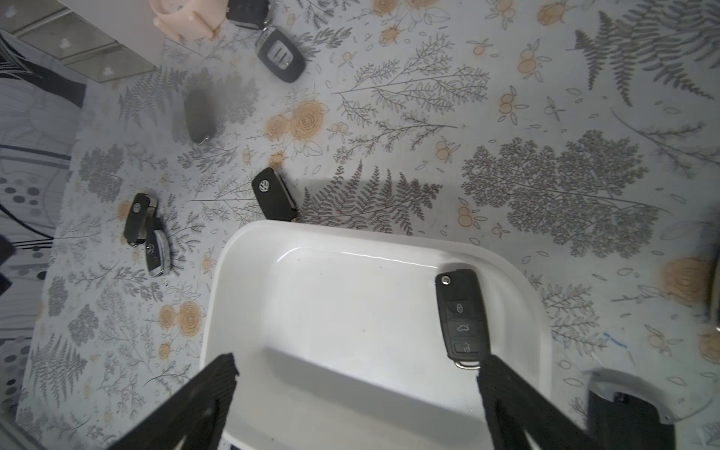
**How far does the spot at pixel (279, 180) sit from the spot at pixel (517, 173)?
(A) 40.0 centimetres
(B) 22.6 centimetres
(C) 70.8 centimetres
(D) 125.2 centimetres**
B

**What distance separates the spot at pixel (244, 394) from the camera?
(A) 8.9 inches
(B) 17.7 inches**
A

